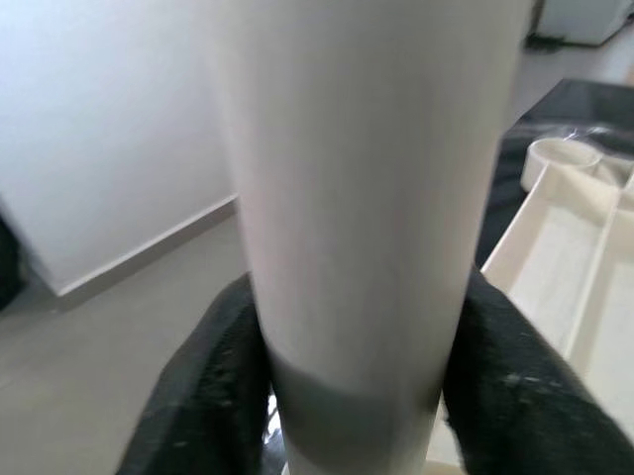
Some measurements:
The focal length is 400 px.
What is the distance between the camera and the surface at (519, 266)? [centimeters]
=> 28.0 cm
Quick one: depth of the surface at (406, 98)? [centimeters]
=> 4.7 cm
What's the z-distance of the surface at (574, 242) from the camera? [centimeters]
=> 29.6 cm
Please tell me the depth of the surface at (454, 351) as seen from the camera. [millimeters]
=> 72 mm
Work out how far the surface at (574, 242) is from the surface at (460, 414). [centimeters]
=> 28.2 cm
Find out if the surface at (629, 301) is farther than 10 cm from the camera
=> yes
